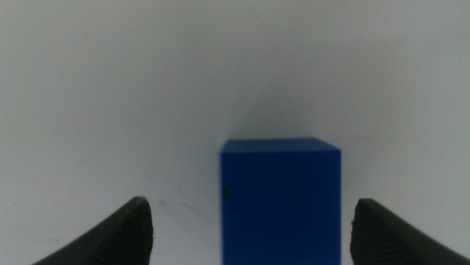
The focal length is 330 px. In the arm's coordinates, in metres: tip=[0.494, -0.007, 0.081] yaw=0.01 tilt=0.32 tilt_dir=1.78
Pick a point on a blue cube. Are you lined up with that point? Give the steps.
Blue cube: pixel (280, 199)
Spot straight below the gripper: (254, 206)
Error right in the picture ≈ 0.010 m
Error up in the picture ≈ 0.004 m
Picture right, in the arm's axes = (cos(yaw), sin(yaw)) = (cos(0.01), sin(0.01)) = (1.000, 0.010)
Picture up, in the arm's axes = (-sin(yaw), cos(yaw)) = (-0.010, 1.000)
Move = error right * picture right + error up * picture up = 0.010 * (1.000, 0.010) + 0.004 * (-0.010, 1.000) = (0.010, 0.004) m
New position = tip + move = (0.494, -0.007) + (0.010, 0.004) = (0.504, -0.003) m
Length of the move = sqrt(0.010^2 + 0.004^2) = 0.011 m
Lined up (within 0.02 m)? 0.011 < 0.02, so yes
